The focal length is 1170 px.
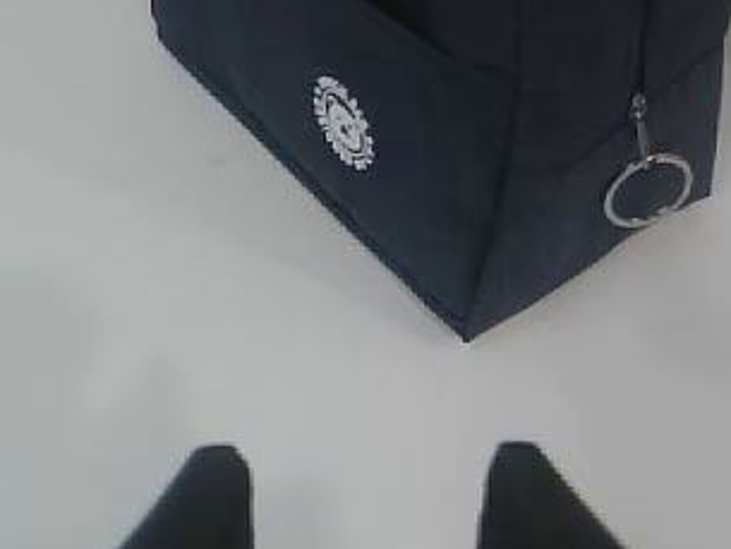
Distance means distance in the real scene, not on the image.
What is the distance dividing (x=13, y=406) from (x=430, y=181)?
0.14 meters

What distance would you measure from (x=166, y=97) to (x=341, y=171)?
0.361ft

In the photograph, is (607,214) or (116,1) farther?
(116,1)

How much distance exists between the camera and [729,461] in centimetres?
34.2

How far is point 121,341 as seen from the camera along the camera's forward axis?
1.186 ft

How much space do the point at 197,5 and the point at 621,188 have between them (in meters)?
0.15

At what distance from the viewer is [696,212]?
39.9 cm

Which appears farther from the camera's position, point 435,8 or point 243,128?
point 243,128

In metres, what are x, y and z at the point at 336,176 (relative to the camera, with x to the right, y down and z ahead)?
(-0.009, -0.030, 0.351)

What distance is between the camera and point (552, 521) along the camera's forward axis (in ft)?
0.33

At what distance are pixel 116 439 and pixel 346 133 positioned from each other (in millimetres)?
111

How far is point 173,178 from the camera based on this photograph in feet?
1.32

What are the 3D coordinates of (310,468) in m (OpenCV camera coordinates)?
(-0.016, 0.055, 0.337)

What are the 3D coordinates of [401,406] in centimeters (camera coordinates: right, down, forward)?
(1.1, 3.9, 35.0)

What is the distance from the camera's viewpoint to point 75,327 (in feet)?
1.20

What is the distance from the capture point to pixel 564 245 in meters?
0.33

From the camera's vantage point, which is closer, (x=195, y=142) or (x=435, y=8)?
(x=435, y=8)

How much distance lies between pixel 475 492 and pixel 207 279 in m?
0.11

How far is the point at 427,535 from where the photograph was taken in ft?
1.07

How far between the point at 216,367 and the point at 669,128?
0.15m

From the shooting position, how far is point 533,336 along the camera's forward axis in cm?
36.7
